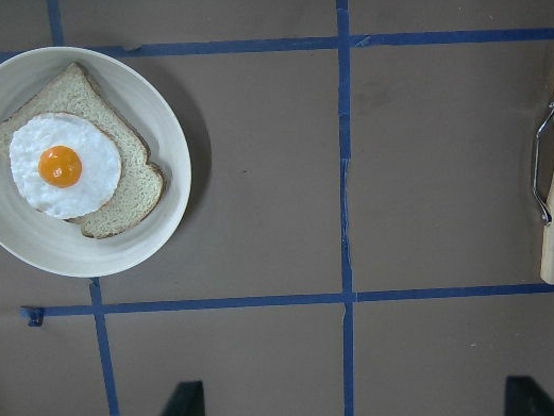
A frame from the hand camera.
Query: Is the plate seen at (51, 244) farther than 30 centimetres from the gripper's fingertips by straight-line distance? Return a boolean.
Result: True
Query: With a reach of 80 centimetres from the fingertips, would the gripper be able to touch the fried egg seen at (65, 164) without moving the arm? Return a boolean.
Result: True
